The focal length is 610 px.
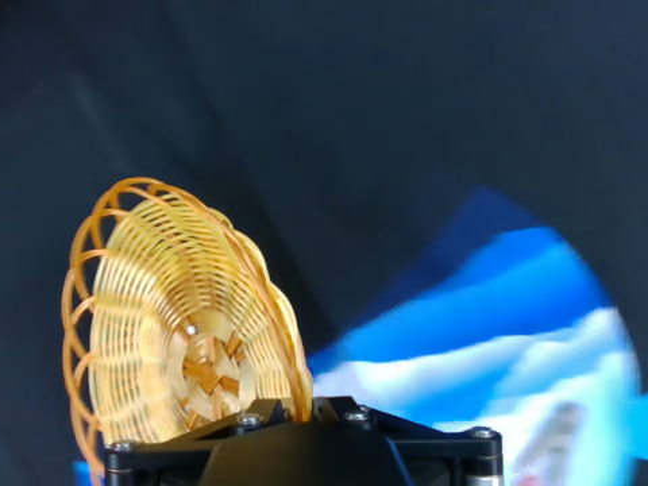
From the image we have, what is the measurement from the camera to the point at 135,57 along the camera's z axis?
0.40 m

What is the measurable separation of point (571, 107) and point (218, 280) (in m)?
0.27

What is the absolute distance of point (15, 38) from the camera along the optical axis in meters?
0.40

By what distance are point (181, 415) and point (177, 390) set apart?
10 mm

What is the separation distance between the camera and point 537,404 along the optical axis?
39.9 cm

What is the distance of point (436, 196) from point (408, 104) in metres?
0.06

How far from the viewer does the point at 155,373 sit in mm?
251

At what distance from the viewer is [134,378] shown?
9.74 inches

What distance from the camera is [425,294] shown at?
1.310 ft

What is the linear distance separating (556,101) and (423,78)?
86 millimetres

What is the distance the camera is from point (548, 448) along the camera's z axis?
39.7cm

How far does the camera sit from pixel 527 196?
15.66 inches

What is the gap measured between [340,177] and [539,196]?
0.13 m

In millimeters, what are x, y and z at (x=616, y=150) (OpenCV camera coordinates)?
(186, -59, 397)

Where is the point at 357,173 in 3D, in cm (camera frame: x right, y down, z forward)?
(2.2, -4.5, 39.8)

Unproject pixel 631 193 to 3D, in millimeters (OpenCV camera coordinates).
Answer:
(196, -31, 397)

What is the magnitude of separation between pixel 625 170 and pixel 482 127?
95 mm

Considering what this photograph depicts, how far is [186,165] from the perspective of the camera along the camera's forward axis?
1.307 ft
